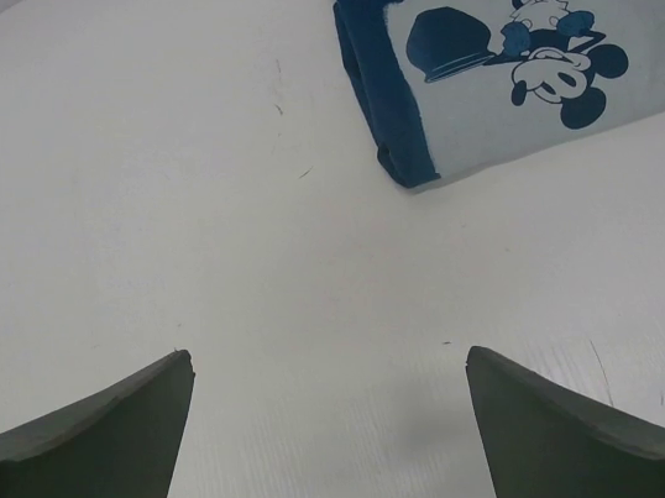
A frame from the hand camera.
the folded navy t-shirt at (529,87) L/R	right
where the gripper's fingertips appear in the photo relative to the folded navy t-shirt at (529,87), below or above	below
